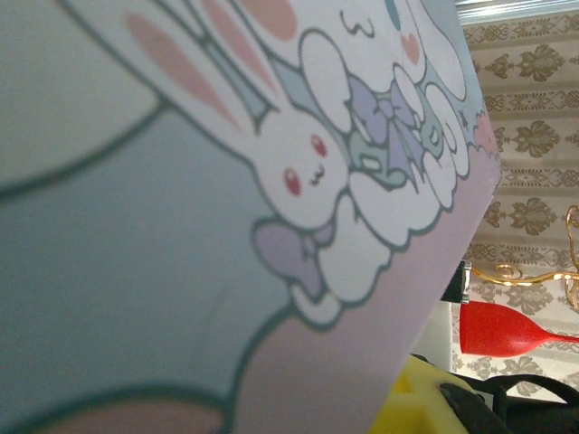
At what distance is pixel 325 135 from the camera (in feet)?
0.21

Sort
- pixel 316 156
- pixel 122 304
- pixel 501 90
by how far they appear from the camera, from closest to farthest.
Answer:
pixel 122 304, pixel 316 156, pixel 501 90

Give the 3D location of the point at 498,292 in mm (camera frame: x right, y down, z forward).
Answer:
(369, 135, 628)

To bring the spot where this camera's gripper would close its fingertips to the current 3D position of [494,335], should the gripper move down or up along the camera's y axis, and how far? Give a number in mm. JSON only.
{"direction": "down", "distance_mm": 138}

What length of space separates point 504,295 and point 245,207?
70.5 centimetres

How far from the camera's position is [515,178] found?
2.102 ft

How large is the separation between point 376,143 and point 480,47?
30.28 inches

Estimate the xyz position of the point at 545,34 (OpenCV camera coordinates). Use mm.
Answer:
(465, -336, 641)

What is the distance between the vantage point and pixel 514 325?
506mm

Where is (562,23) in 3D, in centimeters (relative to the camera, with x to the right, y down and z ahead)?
(48.8, -35.2, 63.3)

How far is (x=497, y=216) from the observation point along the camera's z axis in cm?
64.6

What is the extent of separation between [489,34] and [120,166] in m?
0.83

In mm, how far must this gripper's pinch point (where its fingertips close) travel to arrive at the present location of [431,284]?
39

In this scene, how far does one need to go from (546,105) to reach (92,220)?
0.79m

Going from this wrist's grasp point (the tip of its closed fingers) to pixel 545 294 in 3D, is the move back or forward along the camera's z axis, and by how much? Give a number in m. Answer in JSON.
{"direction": "forward", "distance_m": 0.508}

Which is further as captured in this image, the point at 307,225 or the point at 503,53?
the point at 503,53

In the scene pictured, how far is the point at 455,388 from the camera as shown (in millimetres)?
62

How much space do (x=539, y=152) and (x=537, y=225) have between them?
13.3 cm

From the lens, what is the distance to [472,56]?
0.68 metres

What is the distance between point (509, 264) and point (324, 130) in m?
0.70

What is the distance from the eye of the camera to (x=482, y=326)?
51.6cm

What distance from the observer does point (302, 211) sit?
0.184 feet

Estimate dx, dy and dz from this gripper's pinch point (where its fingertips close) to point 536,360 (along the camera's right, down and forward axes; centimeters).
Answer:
(42.0, 21.3, 51.1)

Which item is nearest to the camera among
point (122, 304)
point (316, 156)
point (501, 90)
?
point (122, 304)

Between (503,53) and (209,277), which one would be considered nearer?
(209,277)

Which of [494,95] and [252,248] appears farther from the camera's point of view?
[494,95]

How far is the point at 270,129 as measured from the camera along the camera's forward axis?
56 millimetres
